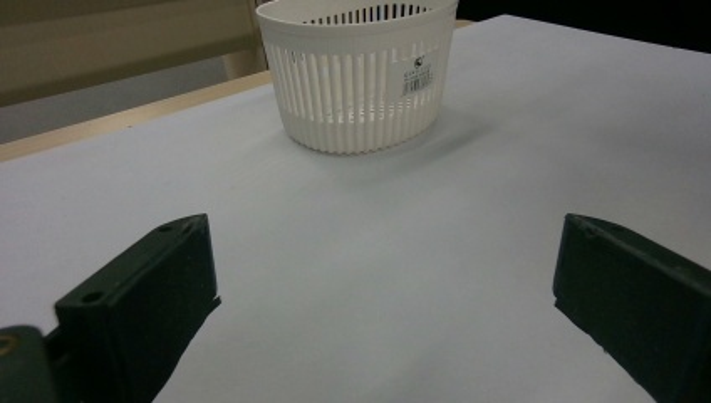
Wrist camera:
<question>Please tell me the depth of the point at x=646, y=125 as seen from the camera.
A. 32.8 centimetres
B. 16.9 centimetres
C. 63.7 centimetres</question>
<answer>A</answer>
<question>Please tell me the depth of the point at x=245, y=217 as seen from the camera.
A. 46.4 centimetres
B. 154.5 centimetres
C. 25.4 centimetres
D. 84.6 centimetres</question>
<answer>C</answer>
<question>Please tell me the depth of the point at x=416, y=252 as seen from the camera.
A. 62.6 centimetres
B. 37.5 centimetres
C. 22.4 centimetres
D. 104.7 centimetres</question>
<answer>C</answer>
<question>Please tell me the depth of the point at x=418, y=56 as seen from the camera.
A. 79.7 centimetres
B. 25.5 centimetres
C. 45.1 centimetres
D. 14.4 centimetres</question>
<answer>B</answer>
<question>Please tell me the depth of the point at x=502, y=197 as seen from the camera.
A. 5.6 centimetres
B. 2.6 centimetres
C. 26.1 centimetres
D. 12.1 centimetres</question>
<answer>C</answer>
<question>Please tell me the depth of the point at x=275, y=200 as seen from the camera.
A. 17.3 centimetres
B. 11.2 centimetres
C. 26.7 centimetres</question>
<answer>C</answer>
